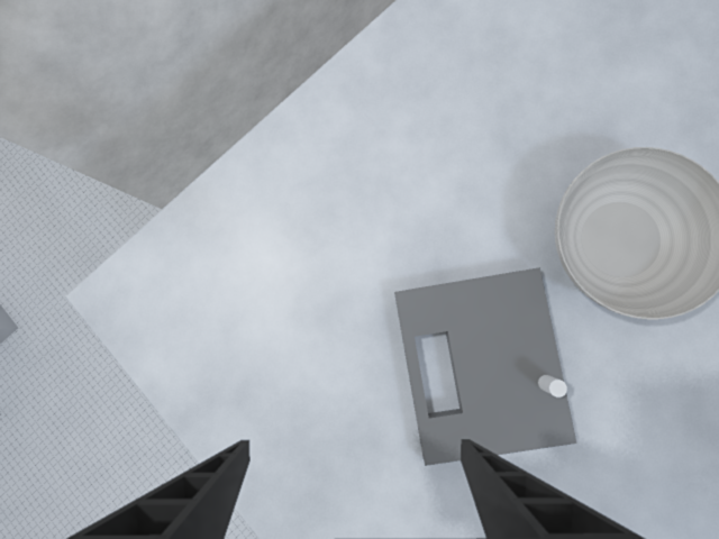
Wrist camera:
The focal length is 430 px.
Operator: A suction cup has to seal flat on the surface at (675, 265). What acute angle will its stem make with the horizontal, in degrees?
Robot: ~57 degrees
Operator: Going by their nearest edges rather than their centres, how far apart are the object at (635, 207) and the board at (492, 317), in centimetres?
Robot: ~1.4 cm
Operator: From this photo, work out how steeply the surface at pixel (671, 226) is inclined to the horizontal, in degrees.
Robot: ~29 degrees
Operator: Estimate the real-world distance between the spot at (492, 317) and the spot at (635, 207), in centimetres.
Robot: ~13.5 cm
